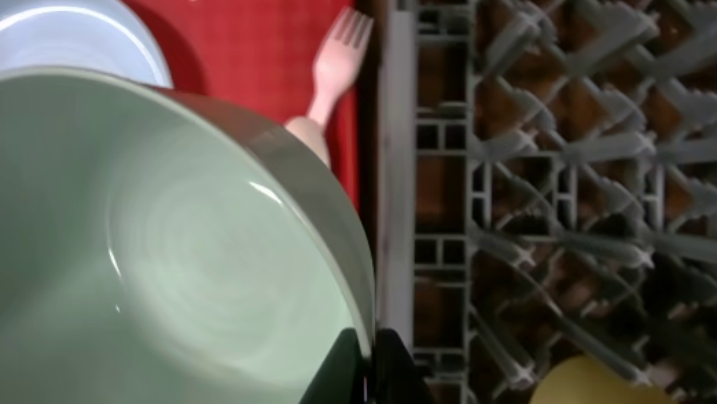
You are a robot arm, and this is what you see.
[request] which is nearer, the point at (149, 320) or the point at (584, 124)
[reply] That would be the point at (149, 320).
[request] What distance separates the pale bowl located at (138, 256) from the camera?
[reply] 5.4 in from the camera.
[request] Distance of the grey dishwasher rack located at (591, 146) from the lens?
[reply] I'd estimate 9.3 in.
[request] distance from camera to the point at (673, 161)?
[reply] About 10.1 in.
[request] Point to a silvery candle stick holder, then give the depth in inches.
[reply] I'd need a view that shows the silvery candle stick holder, and this one doesn't.
